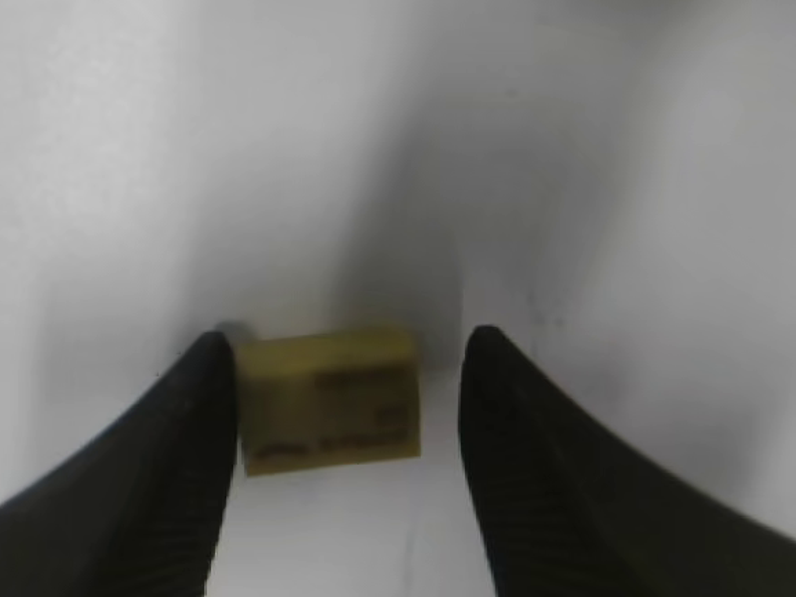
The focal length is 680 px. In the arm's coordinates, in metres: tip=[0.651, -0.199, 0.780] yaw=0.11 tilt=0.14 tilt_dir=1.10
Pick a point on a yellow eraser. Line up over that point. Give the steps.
Yellow eraser: at (324, 400)
Where the gripper would land: (353, 382)
Gap right in the picture ≈ -0.006 m
Gap up in the picture ≈ 0.002 m
Picture right, in the arm's axes = (cos(yaw), sin(yaw)) = (cos(0.11), sin(0.11)) = (0.994, 0.110)
Picture up, in the arm's axes = (-sin(yaw), cos(yaw)) = (-0.110, 0.994)
Move = gap right · picture right + gap up · picture up = -0.006 · (0.994, 0.110) + 0.002 · (-0.110, 0.994) = (-0.006, 0.001) m
Goal = tip + move = (0.651, -0.199) + (-0.006, 0.001) = (0.645, -0.198) m
Length of the move = √((-0.006)² + 0.001²) = 0.006 m
Lined up already (within 0.02 m)? 0.006 < 0.02, so yes
